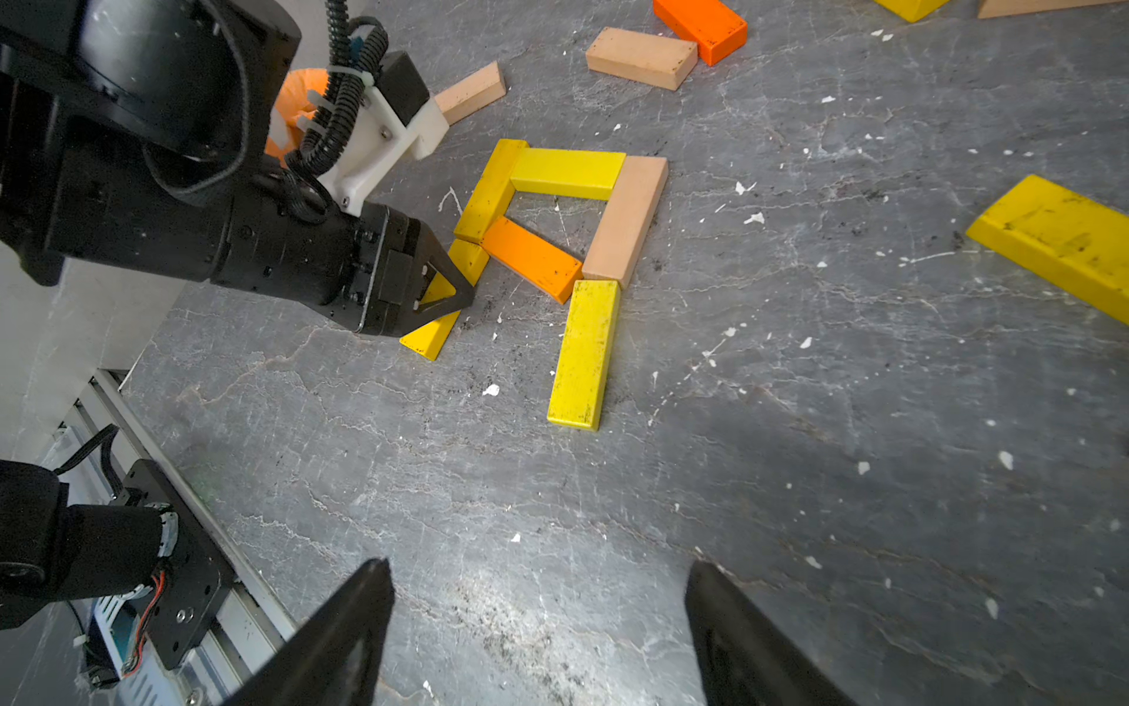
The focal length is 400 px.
the yellow block at (590, 329) end-to-end length (centimetres): 9
true width of the yellow block at (590, 329) (centimetres): 3
width across the tan block at (633, 204) (centimetres): 3
